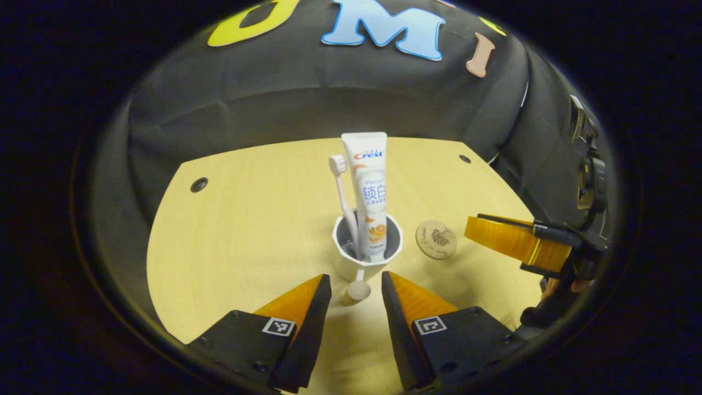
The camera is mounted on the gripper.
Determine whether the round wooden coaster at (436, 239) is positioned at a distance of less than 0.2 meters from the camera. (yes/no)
no

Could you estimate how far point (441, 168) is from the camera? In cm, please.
52.2

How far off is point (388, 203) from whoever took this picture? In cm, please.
38.6

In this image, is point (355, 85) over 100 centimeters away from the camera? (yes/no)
no

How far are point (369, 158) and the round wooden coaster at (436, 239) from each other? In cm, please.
26.2

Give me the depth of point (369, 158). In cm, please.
16.3

